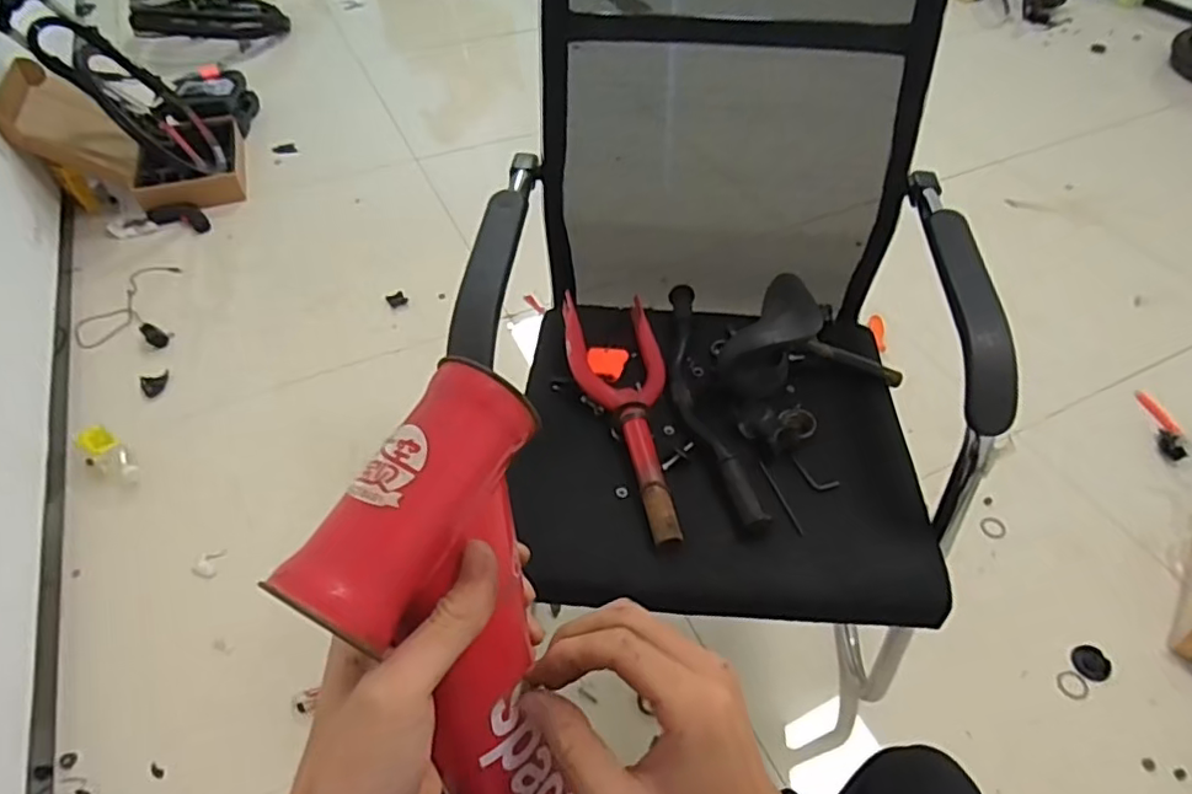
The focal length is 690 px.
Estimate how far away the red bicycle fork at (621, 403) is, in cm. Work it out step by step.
Endpoints: (568, 291), (678, 542)
Physical size ~ 32.8 cm
Size in pixels = sqrt((678 - 568)**2 + (542 - 291)**2) = 274 px
Depth = focal length * physical size / size in pixels = 690 * 32.8 / 274 = 82.6 cm
